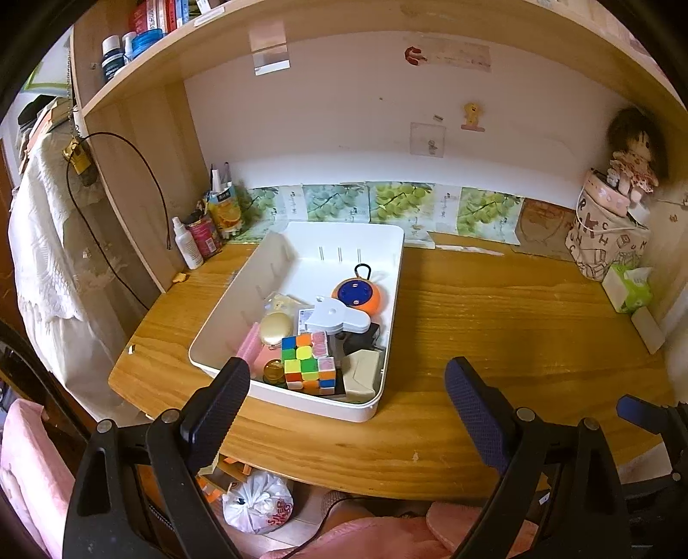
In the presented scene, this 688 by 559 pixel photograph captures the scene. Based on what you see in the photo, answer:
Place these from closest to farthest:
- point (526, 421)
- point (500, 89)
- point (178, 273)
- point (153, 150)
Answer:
point (526, 421) → point (500, 89) → point (153, 150) → point (178, 273)

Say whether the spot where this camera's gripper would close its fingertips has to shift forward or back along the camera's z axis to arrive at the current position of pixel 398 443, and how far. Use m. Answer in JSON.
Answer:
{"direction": "forward", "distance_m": 0.149}

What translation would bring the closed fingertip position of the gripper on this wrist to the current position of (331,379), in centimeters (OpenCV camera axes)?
(-1.4, 6.8, 15.4)

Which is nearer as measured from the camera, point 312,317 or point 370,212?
point 312,317

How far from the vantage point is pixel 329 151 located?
0.532 metres

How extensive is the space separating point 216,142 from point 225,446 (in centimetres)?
66.9

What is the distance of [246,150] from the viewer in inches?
21.93

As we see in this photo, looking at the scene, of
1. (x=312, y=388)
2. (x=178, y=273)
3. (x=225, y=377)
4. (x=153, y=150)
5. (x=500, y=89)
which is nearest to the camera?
(x=225, y=377)

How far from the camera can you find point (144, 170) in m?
0.398

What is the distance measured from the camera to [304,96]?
0.446 m

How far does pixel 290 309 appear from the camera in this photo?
41.3 cm

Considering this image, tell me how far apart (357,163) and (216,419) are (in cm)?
57.3

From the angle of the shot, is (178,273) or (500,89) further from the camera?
(178,273)

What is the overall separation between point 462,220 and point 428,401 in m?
0.450

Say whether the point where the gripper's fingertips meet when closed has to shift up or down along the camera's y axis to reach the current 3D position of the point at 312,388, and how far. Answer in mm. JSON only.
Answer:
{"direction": "down", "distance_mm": 84}

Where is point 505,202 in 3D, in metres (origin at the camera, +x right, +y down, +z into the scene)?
(0.378, -0.202, 0.513)

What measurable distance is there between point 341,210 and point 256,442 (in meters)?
0.538

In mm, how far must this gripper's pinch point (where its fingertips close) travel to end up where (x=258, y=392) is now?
216

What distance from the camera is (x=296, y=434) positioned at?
0.980 ft

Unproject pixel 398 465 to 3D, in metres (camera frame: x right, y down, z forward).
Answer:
(0.064, 0.212, 0.259)

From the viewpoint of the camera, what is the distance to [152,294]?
527 mm

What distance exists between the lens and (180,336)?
430mm

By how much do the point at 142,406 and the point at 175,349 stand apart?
130 millimetres

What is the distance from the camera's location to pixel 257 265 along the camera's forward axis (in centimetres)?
44.1

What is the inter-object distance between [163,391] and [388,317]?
1.332 feet

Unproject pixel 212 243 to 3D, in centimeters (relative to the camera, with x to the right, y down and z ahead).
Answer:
(-33.4, -11.4, 59.7)

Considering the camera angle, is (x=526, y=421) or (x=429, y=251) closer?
(x=526, y=421)
